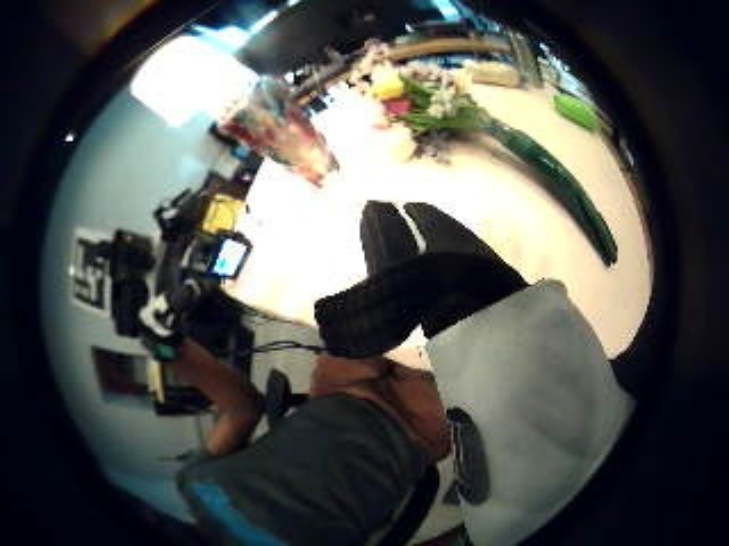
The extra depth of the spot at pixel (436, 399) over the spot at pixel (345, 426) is 4.5 cm.
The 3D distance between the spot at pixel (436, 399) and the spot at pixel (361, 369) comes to 20.1 cm.
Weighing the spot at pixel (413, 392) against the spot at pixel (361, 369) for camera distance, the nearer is the spot at pixel (413, 392).
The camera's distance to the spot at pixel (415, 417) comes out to 29.2 cm.
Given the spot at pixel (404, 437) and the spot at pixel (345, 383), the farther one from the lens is the spot at pixel (345, 383).
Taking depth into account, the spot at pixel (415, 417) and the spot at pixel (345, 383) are 19.2 cm apart.
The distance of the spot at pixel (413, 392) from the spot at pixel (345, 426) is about 17.1 cm.
